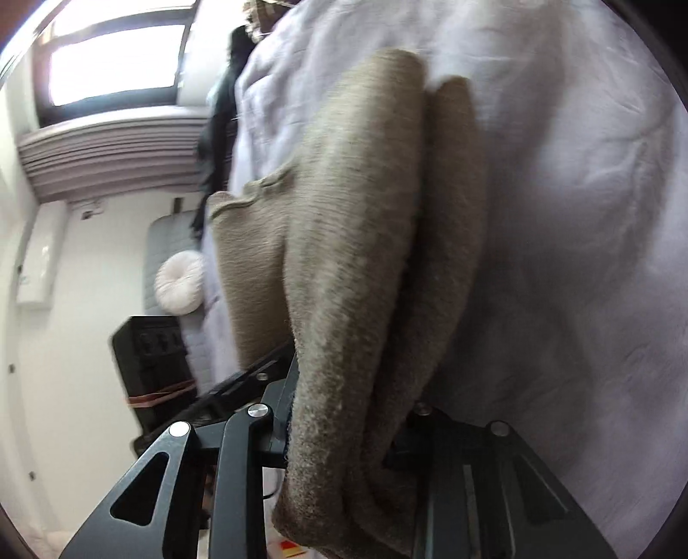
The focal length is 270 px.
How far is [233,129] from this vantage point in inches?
20.46

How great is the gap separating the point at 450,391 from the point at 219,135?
2.256 feet

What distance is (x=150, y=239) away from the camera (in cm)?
140.5

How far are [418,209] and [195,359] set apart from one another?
1.423 metres

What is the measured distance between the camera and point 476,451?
61mm

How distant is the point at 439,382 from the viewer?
0.126 m

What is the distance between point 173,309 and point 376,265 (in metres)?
1.427

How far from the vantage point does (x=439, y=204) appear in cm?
6.6

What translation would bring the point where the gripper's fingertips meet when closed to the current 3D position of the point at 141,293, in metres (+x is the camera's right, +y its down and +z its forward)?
(-1.223, -0.033, 1.179)

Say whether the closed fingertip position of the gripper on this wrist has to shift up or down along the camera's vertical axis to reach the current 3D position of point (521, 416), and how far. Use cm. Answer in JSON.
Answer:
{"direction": "down", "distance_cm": 2.1}

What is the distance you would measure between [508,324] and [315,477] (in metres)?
0.097

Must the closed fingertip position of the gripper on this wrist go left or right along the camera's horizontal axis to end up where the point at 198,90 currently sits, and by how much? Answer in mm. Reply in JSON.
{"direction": "left", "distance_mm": 845}

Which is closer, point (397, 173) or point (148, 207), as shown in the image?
point (397, 173)

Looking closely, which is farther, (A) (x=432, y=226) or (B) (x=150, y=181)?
(B) (x=150, y=181)

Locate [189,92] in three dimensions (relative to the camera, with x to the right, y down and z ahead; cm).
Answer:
(-89.3, -120.6, 104.8)

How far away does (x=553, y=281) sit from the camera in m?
0.079

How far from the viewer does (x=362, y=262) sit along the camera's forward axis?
69 millimetres

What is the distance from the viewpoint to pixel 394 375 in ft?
0.235

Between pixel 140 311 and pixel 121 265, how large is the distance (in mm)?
373

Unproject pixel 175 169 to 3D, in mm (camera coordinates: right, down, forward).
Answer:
(-1184, -897, 1500)

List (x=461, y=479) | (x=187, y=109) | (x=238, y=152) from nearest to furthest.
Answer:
(x=461, y=479), (x=238, y=152), (x=187, y=109)

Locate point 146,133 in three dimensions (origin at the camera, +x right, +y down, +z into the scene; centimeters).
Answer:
(-119.9, -99.5, 108.9)

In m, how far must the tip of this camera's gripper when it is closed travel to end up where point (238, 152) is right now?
0.569

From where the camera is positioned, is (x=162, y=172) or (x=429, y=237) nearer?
(x=429, y=237)

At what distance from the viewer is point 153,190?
5.129 feet

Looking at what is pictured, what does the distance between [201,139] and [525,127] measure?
941 mm

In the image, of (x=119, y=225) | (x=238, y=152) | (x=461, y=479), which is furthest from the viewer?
(x=119, y=225)
